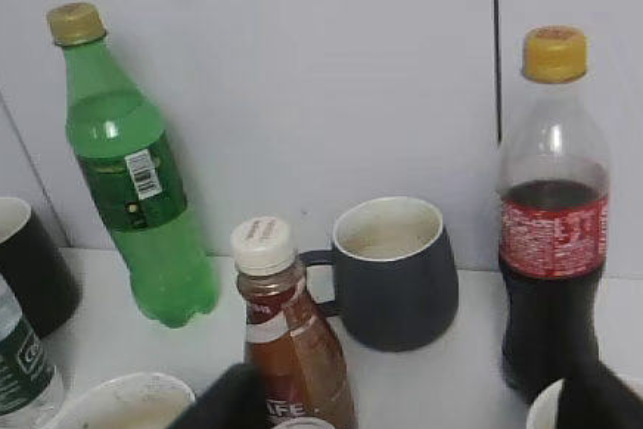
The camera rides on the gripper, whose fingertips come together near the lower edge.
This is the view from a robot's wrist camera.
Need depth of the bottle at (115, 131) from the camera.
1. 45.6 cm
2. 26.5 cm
1
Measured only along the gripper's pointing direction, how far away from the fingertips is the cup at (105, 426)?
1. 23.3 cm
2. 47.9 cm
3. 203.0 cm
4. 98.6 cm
1
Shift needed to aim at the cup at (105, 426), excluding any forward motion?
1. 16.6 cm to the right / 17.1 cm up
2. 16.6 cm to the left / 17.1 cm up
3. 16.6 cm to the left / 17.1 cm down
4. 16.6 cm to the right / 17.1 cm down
3
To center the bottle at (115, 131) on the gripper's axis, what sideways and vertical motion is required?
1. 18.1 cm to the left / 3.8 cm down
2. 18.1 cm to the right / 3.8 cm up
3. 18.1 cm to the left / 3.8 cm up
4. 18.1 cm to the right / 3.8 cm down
1
